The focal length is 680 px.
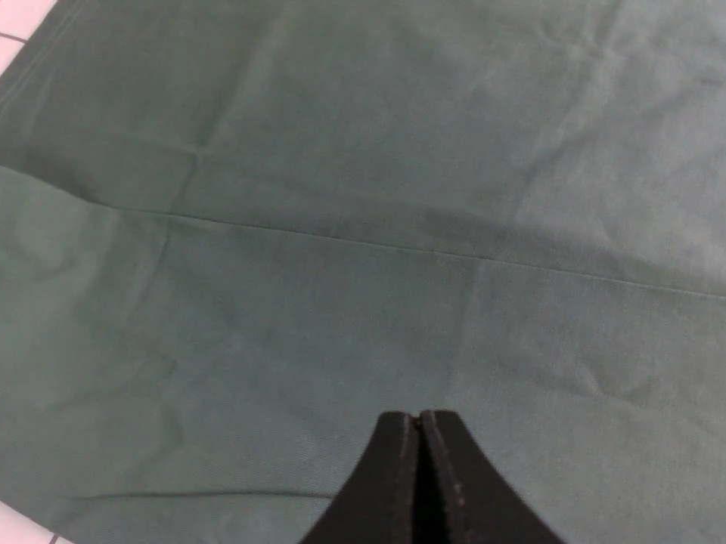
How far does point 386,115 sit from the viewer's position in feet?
1.080

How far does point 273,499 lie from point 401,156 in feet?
0.520

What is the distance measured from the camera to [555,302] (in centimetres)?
26.7

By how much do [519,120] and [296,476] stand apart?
18.3cm

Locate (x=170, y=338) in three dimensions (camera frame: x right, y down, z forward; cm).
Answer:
(-8.3, 2.9, 29.9)

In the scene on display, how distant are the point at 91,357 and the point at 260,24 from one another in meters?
0.193

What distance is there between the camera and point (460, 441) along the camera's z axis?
10.0cm

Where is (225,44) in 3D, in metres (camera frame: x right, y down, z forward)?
(-0.073, -0.121, 0.372)

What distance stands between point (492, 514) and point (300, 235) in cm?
23.6

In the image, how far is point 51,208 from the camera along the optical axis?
352 mm

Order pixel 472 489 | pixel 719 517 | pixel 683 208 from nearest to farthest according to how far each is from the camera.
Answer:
pixel 472 489
pixel 719 517
pixel 683 208

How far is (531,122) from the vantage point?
0.311 meters

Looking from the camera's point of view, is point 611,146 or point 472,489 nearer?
point 472,489

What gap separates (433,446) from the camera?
0.099 m

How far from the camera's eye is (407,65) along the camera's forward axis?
342mm

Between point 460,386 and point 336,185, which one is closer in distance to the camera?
point 460,386

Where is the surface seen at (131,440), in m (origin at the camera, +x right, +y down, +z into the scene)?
(-0.093, 0.068, 0.282)

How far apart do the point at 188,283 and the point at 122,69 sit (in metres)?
0.148

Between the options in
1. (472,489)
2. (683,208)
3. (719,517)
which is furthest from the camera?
(683,208)

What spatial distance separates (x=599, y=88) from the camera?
0.312 metres

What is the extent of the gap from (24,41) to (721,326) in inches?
15.97

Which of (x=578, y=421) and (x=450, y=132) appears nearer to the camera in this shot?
(x=578, y=421)

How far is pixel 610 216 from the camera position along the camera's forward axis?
0.280m
